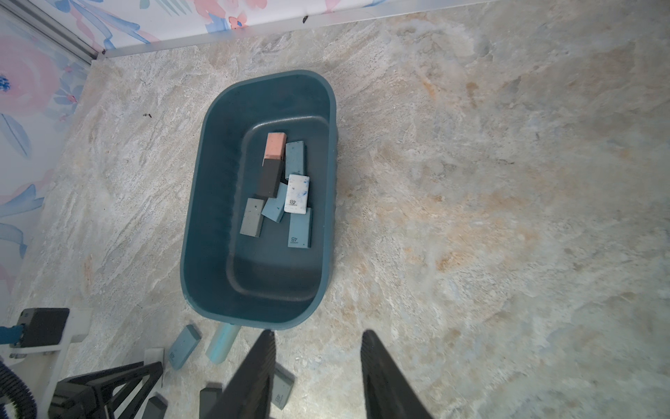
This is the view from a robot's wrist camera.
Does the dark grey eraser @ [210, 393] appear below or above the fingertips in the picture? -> Below
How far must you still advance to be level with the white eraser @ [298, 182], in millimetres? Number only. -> 201
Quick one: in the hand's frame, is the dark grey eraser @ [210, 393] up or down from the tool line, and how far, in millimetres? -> 210 down
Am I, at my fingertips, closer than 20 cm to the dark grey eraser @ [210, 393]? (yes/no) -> No
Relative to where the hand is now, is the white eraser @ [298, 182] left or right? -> left
